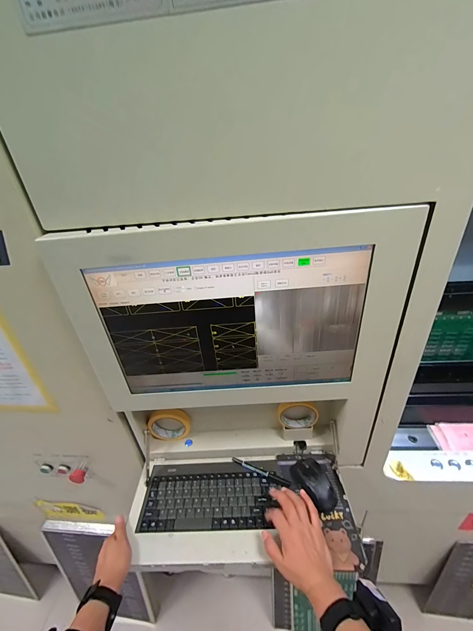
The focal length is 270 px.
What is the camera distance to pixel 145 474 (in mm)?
613

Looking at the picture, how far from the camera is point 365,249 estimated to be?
0.37 m

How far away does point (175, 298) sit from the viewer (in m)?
0.41

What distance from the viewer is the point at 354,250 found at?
14.71 inches

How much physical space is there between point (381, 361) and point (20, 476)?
44.61 inches

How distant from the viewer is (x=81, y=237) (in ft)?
1.21

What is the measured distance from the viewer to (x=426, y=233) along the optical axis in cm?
36.1

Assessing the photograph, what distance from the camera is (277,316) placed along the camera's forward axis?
1.410ft

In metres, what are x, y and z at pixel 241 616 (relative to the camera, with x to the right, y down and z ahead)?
(0.019, 1.082, 0.990)

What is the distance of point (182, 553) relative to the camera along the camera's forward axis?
494 mm

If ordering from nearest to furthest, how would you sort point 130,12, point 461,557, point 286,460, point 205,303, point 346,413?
point 130,12
point 205,303
point 346,413
point 286,460
point 461,557

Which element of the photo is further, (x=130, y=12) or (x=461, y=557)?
(x=461, y=557)

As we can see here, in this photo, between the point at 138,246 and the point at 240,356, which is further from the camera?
the point at 240,356

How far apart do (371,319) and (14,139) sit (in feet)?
1.78

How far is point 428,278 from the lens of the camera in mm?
387

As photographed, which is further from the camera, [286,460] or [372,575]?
[372,575]

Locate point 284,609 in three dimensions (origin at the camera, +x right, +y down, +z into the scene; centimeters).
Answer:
(16.2, 98.3, 92.1)

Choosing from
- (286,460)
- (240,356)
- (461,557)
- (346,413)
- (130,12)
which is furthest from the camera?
(461,557)

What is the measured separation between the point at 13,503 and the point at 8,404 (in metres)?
0.60

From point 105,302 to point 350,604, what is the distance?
0.56 m

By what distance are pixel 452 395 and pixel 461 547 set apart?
1.397 feet

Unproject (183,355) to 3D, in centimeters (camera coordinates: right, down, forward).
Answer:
(-9.2, 6.9, 47.4)

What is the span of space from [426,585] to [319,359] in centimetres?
106.4
